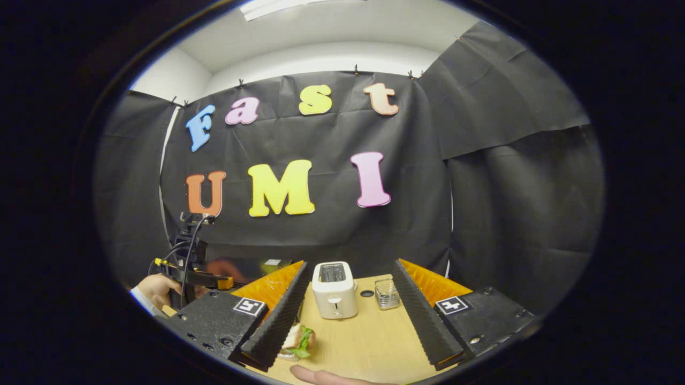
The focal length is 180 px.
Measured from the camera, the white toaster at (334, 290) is 41.9cm away.
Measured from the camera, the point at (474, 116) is 51.3cm away.
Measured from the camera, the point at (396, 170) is 83.6cm away.
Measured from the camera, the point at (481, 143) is 51.8cm away.
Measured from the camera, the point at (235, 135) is 79.8cm away.
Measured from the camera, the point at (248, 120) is 81.1cm away.
